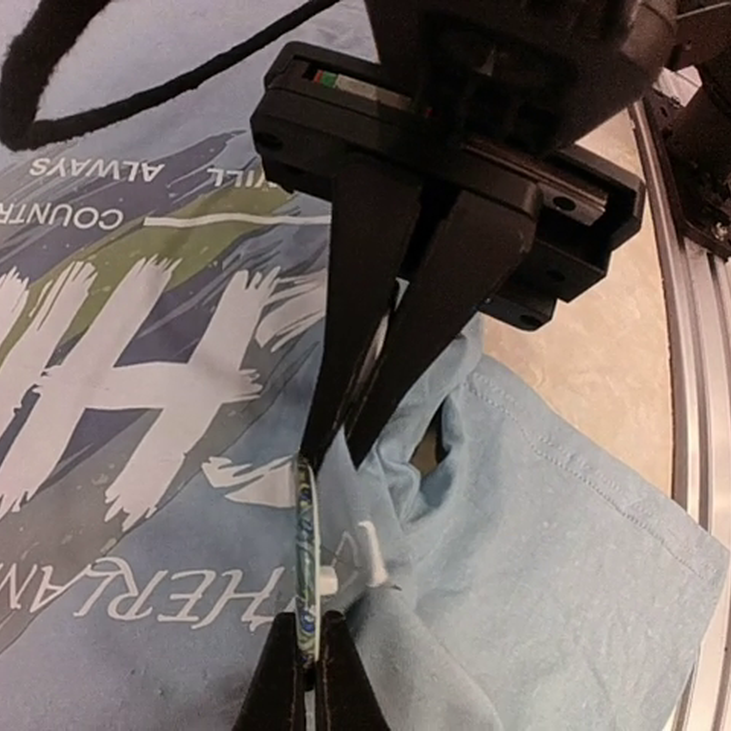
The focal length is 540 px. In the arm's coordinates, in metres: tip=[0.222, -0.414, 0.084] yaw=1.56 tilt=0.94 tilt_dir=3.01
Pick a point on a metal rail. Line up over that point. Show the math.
Metal rail: pixel (710, 459)
Going straight down, the gripper lands at: (272, 630)
Error right in the image ≈ 0.219 m
Error up in the image ≈ 0.054 m
Image right, in the arm's axes = (cos(yaw), sin(yaw)) = (cos(1.56), sin(1.56)) = (0.011, 1.000)
Image up, in the arm's axes = (-sin(yaw), cos(yaw)) = (-1.000, 0.011)
Move = error right × image right + error up × image up = 0.219 × (0.011, 1.000) + 0.054 × (-1.000, 0.011) = (-0.052, 0.220) m
Target = tip + move = (0.222, -0.414) + (-0.052, 0.220) = (0.170, -0.194) m
Distance to move = √((-0.052)² + 0.220²) = 0.226 m
Lined up before the move (within 0.02 m)? 0.226 ≥ 0.02, so no
